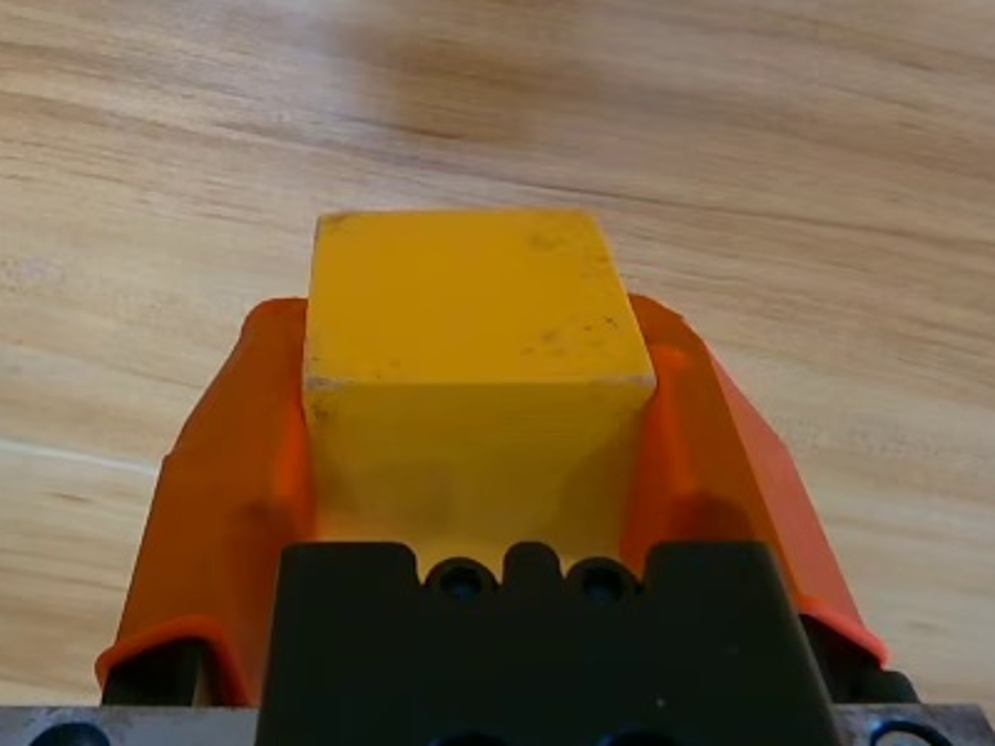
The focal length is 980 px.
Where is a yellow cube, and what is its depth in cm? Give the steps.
Pixel: (478, 369)
Edge pixels: (304, 391), (652, 391)
Apparent size = 652 - 304 = 348 px
True size ≈ 4.2 cm
Depth = focal length × true size / apparent size = 980 × 4.2 / 348 = 11.8 cm
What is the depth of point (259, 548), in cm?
10.0
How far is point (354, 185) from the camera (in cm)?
21.1
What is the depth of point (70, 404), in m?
0.240
